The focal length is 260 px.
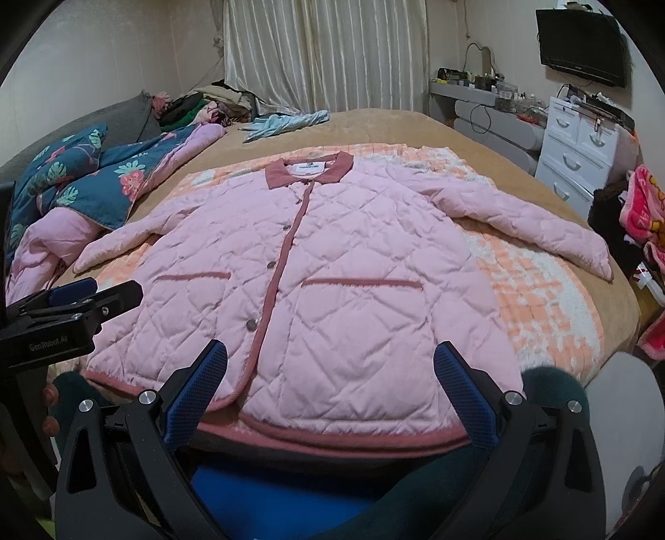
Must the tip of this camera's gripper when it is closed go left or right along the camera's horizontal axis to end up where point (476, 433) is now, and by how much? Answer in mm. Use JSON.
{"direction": "right", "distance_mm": 47}

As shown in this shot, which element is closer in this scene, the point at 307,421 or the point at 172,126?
the point at 307,421

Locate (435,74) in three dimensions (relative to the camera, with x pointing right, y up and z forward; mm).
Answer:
(1196, 2261, 2060)

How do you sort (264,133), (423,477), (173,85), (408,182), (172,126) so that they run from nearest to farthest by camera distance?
(423,477) → (408,182) → (264,133) → (172,126) → (173,85)

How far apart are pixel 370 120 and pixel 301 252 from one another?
119.6 centimetres

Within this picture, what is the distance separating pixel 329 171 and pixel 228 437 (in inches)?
21.80

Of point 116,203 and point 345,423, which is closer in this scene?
point 345,423

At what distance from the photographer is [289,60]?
77.30 inches

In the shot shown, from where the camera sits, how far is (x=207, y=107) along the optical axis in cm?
166.6

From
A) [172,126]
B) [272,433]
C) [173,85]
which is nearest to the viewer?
[272,433]

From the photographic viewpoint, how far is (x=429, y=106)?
91.43 inches

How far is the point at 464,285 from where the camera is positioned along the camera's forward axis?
0.261 m

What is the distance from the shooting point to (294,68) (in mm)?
2027

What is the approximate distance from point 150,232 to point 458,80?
120.73 inches

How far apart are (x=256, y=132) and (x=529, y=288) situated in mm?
1288

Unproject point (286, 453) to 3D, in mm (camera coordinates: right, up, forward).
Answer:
(-43, -178, 203)

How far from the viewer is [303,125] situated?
1.178 m

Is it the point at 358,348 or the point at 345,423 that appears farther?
the point at 358,348

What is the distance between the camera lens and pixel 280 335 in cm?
24.7

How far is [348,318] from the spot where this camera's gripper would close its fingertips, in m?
0.122

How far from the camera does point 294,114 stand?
7.406ft

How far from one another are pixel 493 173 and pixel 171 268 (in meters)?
0.812

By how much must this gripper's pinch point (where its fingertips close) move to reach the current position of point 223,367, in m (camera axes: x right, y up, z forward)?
(-0.050, -0.007, -0.025)

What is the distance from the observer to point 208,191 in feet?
1.930

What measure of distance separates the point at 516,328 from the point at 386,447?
8.21 inches

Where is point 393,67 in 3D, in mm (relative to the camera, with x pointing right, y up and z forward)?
(679, 2213, 2020)

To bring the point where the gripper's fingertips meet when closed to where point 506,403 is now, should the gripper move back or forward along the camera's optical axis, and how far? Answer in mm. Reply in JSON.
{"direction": "back", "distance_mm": 71}
